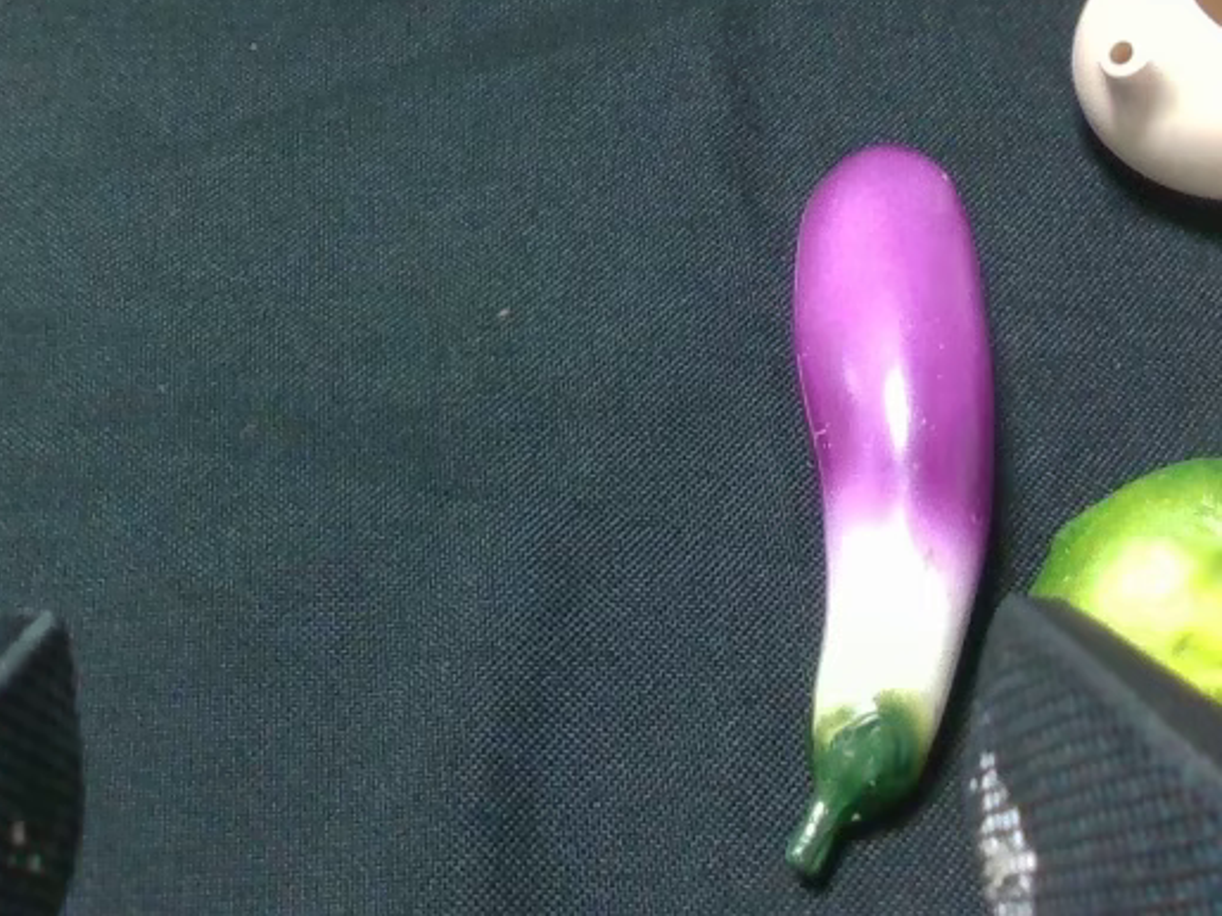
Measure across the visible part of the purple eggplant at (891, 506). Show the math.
True span ≈ 17.8 cm
Opposite edges: (889, 811), (895, 149)
Span in pixels = √((895 - 889)² + (811 - 149)²) = 662 px
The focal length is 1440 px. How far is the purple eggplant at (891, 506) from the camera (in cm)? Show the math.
Depth = focal length × true span / span in pixels = 1440 × 17.8 / 662 = 38.7 cm
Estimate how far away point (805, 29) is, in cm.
47.5
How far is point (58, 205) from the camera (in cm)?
44.6
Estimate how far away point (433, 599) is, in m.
0.375
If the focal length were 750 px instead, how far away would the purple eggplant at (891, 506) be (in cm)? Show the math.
Depth = focal length × true span / span in pixels = 750 × 17.8 / 662 = 20.2 cm
